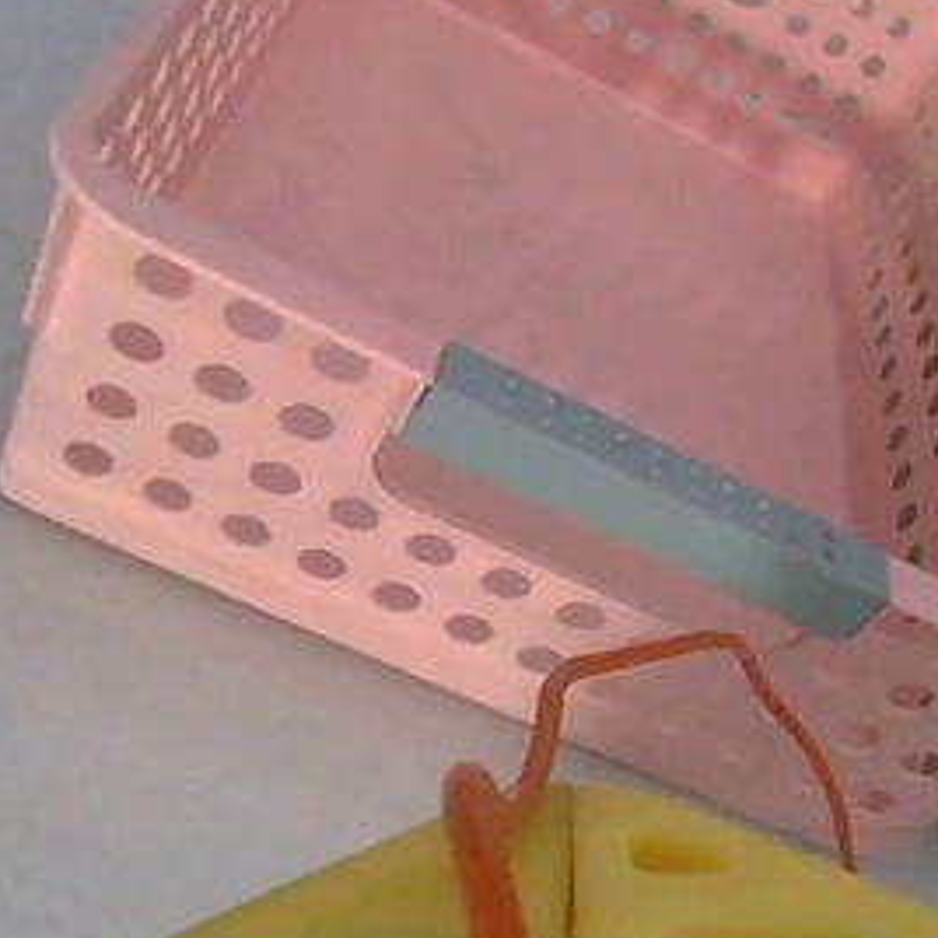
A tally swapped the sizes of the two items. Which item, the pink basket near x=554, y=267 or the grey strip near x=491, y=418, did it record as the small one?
the pink basket
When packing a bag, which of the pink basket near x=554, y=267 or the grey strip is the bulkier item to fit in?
the pink basket
